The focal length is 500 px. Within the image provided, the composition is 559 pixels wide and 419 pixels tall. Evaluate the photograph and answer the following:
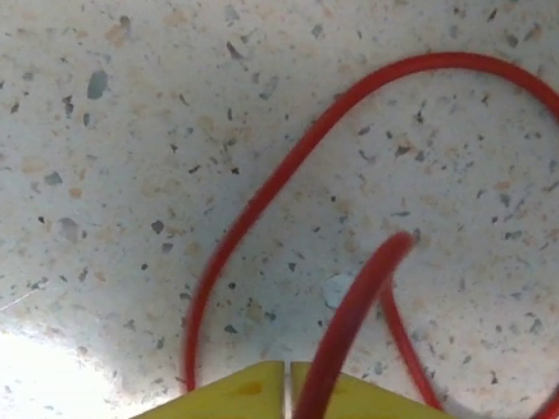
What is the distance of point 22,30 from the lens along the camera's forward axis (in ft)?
0.299

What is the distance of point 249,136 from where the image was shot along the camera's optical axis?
0.099 m

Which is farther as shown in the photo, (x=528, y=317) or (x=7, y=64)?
(x=528, y=317)

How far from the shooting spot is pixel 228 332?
0.347 feet

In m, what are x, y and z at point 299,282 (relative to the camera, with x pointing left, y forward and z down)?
(-0.004, 0.106, 0.015)

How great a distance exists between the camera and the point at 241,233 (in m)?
0.102

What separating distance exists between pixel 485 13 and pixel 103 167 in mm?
82

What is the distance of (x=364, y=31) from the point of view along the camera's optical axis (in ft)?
0.323

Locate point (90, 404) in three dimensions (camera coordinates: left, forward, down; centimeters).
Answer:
(3.9, 10.5, 4.1)

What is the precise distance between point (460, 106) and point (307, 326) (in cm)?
5.6

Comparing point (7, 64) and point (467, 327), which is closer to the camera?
point (7, 64)

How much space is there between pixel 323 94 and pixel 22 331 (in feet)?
0.252

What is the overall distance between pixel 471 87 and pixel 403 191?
0.026 meters

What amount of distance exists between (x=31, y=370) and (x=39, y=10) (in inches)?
2.78

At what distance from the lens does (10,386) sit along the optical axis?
102 mm

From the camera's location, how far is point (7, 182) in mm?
95

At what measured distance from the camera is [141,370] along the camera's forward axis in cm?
10.5

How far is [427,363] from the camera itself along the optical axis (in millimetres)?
112

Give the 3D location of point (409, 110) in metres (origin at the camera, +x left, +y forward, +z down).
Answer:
(-0.027, 0.102, -0.020)
